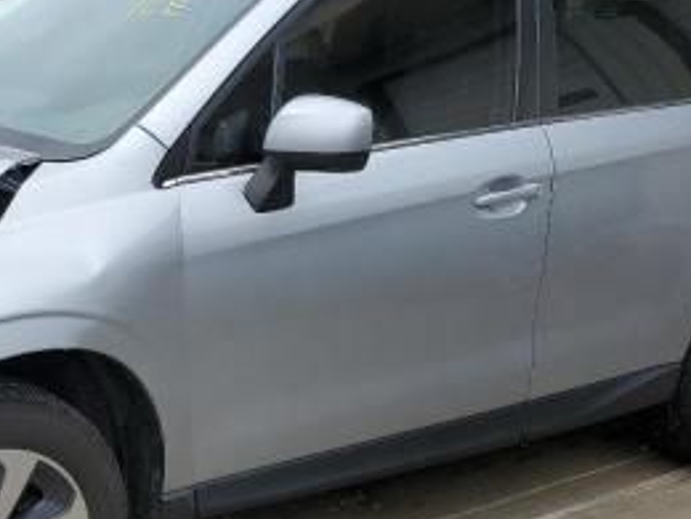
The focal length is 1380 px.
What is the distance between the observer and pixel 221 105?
3268 mm

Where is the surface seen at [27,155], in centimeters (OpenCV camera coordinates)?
(-73, -24, 312)

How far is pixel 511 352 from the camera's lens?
3922 mm

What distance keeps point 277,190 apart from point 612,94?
1.33 m

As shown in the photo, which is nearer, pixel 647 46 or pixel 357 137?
pixel 357 137

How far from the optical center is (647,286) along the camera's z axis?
4250 millimetres

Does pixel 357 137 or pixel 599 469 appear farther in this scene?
pixel 599 469

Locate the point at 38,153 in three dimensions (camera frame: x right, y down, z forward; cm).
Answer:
(-72, -25, 319)

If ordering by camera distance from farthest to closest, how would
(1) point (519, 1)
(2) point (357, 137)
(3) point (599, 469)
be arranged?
(3) point (599, 469) → (1) point (519, 1) → (2) point (357, 137)

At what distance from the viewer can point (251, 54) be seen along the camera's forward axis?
333 centimetres

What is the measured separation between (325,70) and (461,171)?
1.53 feet

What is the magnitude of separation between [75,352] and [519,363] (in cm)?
142

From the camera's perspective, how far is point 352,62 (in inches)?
140

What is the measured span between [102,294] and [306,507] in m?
1.51

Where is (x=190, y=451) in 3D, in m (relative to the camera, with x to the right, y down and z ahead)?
(-0.37, 0.46, 3.26)

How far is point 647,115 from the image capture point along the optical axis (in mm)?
4218

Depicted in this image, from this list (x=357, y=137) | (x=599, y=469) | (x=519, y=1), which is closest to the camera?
(x=357, y=137)

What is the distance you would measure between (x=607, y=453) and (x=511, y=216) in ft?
4.80

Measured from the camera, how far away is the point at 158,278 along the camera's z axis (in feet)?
10.1

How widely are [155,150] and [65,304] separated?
1.48 ft

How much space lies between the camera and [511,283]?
12.6ft

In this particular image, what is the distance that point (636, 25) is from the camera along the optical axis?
14.0ft
